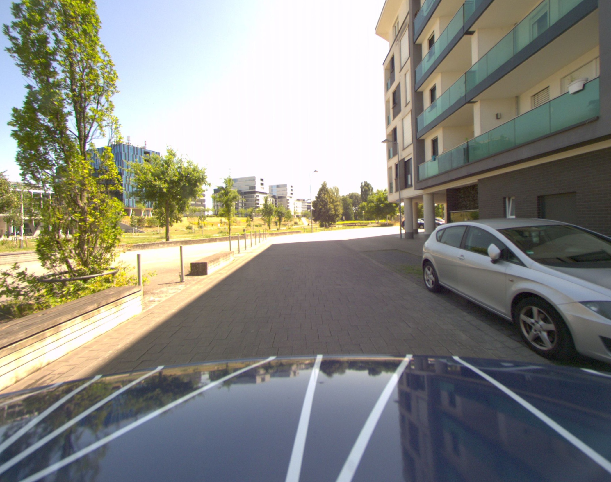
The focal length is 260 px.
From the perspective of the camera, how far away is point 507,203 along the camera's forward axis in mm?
9086

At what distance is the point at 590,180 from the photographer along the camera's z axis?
244 inches

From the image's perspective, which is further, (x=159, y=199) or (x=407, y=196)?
(x=159, y=199)

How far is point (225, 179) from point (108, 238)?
26993mm

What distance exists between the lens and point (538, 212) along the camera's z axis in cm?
780

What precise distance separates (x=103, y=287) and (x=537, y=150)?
11.1 meters

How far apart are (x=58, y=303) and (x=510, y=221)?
41.0 feet

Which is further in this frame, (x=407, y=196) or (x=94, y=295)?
(x=407, y=196)

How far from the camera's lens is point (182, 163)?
1991cm

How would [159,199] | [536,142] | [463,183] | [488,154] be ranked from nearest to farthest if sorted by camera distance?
[536,142]
[488,154]
[463,183]
[159,199]

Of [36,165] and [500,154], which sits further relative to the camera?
[500,154]

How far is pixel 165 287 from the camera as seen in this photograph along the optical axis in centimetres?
739

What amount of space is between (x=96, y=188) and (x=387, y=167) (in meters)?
20.8

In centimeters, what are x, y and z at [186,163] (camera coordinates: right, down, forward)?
(-852, -568, 1937)

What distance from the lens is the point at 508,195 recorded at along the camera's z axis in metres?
8.92

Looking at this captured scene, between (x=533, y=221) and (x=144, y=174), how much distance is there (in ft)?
74.0

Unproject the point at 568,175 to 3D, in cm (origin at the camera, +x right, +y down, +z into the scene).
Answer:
(725, -179, 674)

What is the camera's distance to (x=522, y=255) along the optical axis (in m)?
4.36

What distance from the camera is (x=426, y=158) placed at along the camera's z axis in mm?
14938

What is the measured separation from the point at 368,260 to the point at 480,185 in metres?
5.59

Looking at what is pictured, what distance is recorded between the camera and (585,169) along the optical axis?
6333 millimetres

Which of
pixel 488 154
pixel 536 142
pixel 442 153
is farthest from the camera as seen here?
pixel 442 153

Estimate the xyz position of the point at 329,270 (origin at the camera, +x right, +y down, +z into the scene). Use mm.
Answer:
(802, 937, 8665)
